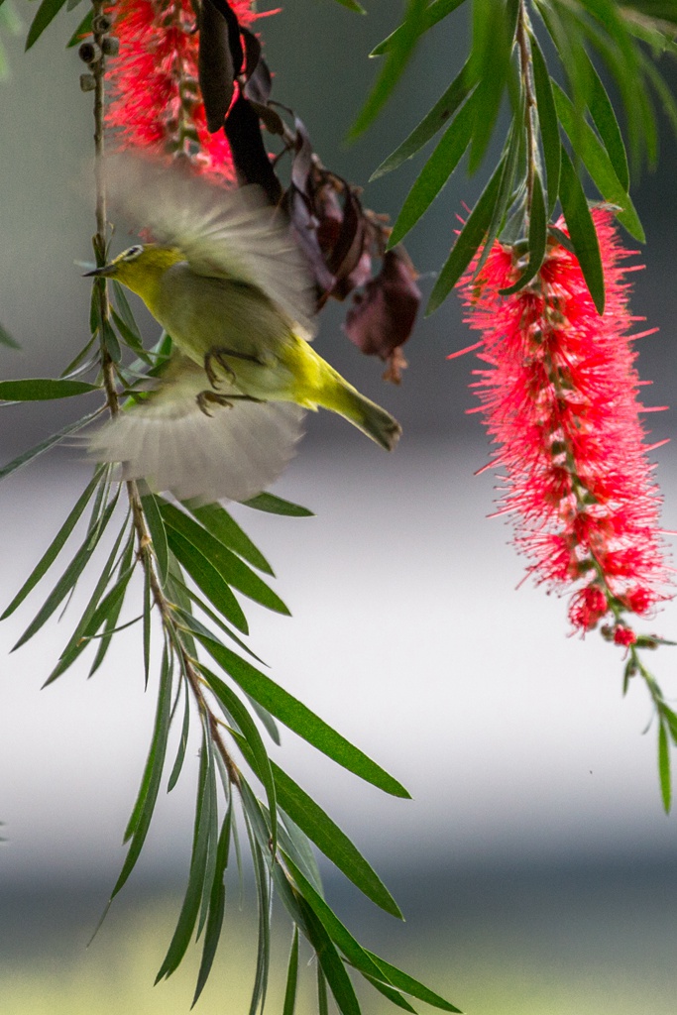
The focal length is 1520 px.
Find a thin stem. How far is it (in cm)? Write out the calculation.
Position in the image: (115, 402)
Opposite edges: (96, 0), (237, 786)
Size in the image = sqrt((237 - 96)^2 + (786 - 0)^2) = 799 px
True size ≈ 23.4 cm
Distance from the camera = focal length * true size / size in the image = 1520 * 23.4 / 799 = 44.5 cm
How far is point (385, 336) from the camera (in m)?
0.57
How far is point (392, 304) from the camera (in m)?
0.57
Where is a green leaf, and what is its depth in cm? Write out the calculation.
Position in the image: (196, 863)
Opposite edges: (169, 975), (206, 730)
Size in the image = sqrt((206 - 169)^2 + (975 - 730)^2) = 248 px
True size ≈ 7.5 cm
Distance from the camera = focal length * true size / size in the image = 1520 * 7.5 / 248 = 46.0 cm
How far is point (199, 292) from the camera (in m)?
0.47
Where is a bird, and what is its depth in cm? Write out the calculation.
Position in the image: (218, 338)
Opposite edges: (178, 165), (252, 497)
Size in the image = sqrt((252 - 178)^2 + (497 - 165)^2) = 340 px
True size ≈ 10.2 cm
Distance from the camera = focal length * true size / size in the image = 1520 * 10.2 / 340 = 45.6 cm
